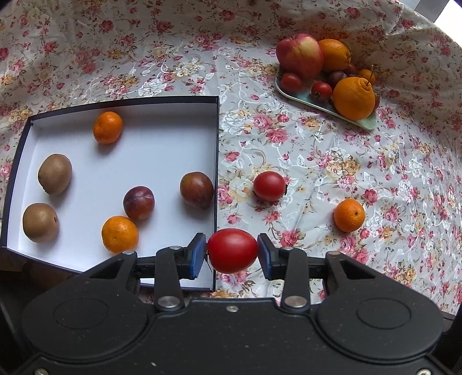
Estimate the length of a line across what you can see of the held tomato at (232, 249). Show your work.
Real size ≈ 3.0 cm
Edges: (229, 228), (237, 273)
Size in pixels = √((237 - 229)² + (273 - 228)²) = 46 px
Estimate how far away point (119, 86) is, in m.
0.290
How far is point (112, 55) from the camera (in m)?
0.295
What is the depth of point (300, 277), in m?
0.074
